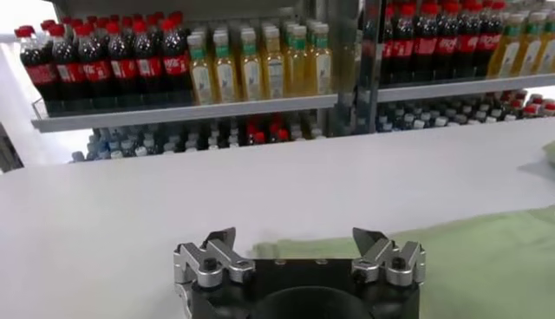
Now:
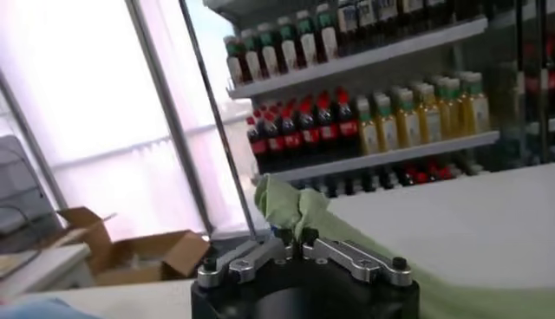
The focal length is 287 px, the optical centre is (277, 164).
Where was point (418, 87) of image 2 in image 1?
[262, 28]
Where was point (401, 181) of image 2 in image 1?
[240, 139]
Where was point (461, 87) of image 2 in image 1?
[308, 37]
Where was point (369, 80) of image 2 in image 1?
[221, 12]
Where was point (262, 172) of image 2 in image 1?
[51, 112]
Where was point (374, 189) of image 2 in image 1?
[207, 146]
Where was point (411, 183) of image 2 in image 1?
[250, 142]
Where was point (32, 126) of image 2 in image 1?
out of view
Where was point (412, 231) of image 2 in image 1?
[134, 232]
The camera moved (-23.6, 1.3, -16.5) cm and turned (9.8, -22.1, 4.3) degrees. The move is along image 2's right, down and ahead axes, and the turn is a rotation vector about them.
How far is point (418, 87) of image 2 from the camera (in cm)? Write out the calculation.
In image 1: (262, 28)
Lens distortion: small
Corrected for the turn = (262, 28) rotated by (-9.8, 22.1, -4.3) degrees = (365, 77)
Shift in x = 365 - 418 = -53 px
Pixels from centre = 365 - 277 = 88 px
Depth = (focal length · move right - pixels from centre · move ahead) / shift = (287 · (-23.6) - 88 · (-16.5)) / (-53) = (-6773.2 - (-1452)) / (-53) = -5321.2 / (-53) = 100.4 cm
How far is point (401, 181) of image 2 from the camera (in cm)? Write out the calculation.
In image 1: (240, 139)
Lens distortion: small
Corrected for the turn = (240, 139) rotated by (-9.8, 22.1, -4.3) degrees = (353, 187)
Shift in x = 353 - 401 = -48 px
Pixels from centre = 353 - 277 = 76 px
Depth = (focal length · move right - pixels from centre · move ahead) / shift = (287 · (-23.6) - 76 · (-16.5)) / (-48) = (-6773.2 - (-1254)) / (-48) = -5519.2 / (-48) = 115.0 cm
